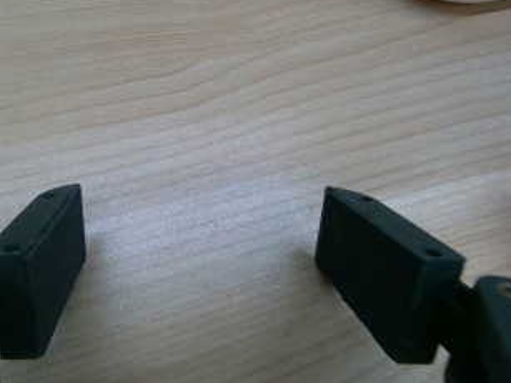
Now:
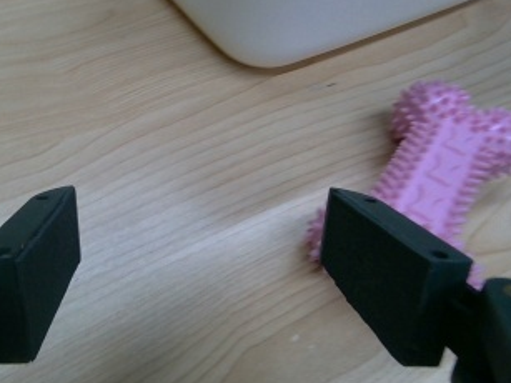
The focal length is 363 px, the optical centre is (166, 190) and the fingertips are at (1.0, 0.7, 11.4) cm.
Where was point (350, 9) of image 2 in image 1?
out of view
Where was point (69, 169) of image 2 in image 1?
[206, 94]
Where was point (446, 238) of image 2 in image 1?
out of view
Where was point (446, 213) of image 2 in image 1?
out of view
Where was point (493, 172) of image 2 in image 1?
out of view
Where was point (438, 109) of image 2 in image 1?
out of view
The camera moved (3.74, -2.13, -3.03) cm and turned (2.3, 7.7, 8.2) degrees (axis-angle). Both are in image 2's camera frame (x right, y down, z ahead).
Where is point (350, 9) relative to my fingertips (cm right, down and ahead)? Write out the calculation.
Match in image 1: out of view, so can't triangulate
Depth ≈ 18.6 cm
Right of the camera = (x - centre x) · depth / focal length = (350 - 166) · 18.6 / 363 = 9.4 cm
Down from the camera = (y - centre y) · depth / focal length = (9 - 190) · 18.6 / 363 = -9.3 cm
From the fingertips = (right, down, depth) - fingertips = (9.4, -9.3, 18.6) - (1.0, 0.7, 11.4) = (8.4, -10.0, 7.2) cm
Would closing now pinch that exact spot? no
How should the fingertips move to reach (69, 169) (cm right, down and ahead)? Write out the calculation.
Match in image 1: (206, 94)
Lens distortion: small
With the camera's turn undone = (206, 94) rotated by (-2.3, -7.7, -8.2) degrees = (144, 109)
Parallax in x = 144 - 69 = 75 px
Pixels from centre = 144 - 166 = -22 px
Depth = (focal length · move right - pixels from centre · move ahead) / parallax = (363 · 3.74 - (-22) · (-3.03)) / 75 = (1357.62 - 66.66) / 75 = 1290.96 / 75 = 17.2 cm
Right of the camera = (x - centre x) · depth / focal length = (69 - 166) · 17.2 / 363 = -4.6 cm
Down from the camera = (y - centre y) · depth / focal length = (169 - 190) · 17.2 / 363 = -1.0 cm
From the fingertips = (right, down, depth) - fingertips = (-4.6, -1.0, 17.2) - (1.0, 0.7, 11.4) = (-5.6, -1.7, 5.8) cm
Would closing now pinch that exact spot? no
